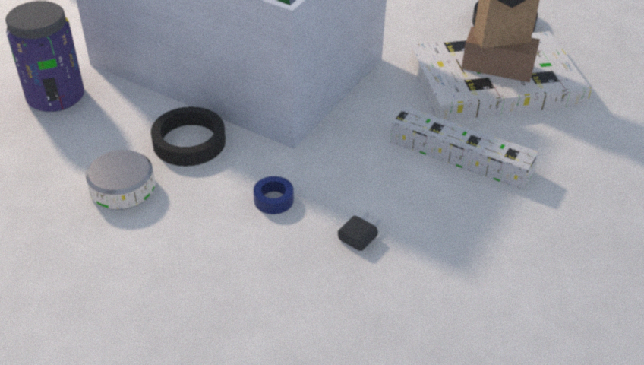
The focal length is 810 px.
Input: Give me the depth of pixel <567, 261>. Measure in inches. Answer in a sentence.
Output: The distance from the camera to pixel <567, 261> is 38.7 inches.
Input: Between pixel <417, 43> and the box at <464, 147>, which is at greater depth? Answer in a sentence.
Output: Between pixel <417, 43> and the box at <464, 147>, the object deeper in the scene is pixel <417, 43>.
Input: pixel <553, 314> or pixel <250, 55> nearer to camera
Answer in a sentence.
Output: Of pixel <553, 314> and pixel <250, 55>, nearest the camera position is pixel <553, 314>.
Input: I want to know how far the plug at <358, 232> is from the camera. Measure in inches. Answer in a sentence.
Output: The photo places the plug at <358, 232> at a depth of 38.8 inches.
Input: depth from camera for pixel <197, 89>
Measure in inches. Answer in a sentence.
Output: The range from the camera to pixel <197, 89> is 45.9 inches.
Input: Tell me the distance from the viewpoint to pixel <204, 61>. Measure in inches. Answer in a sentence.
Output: The depth of pixel <204, 61> is 44.1 inches.
